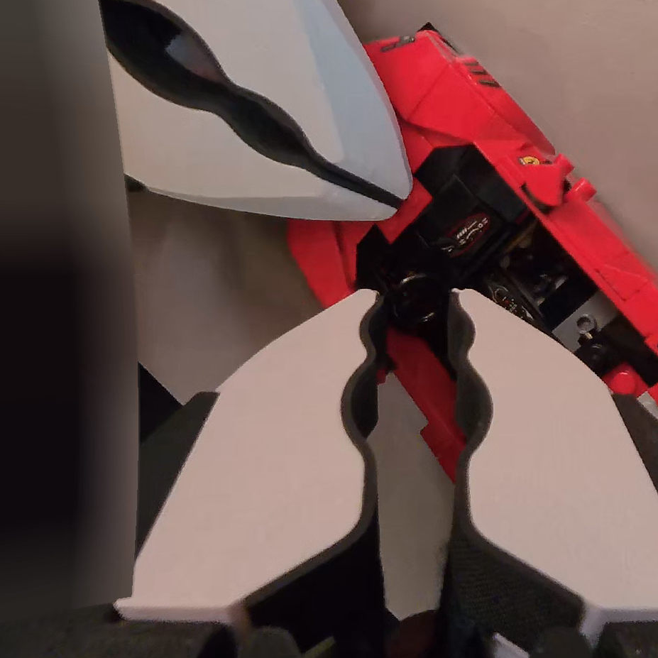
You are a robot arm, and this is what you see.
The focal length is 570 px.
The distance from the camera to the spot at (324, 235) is 0.154 m.
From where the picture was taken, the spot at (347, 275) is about 0.152 m away.
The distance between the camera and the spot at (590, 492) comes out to 0.072 m.
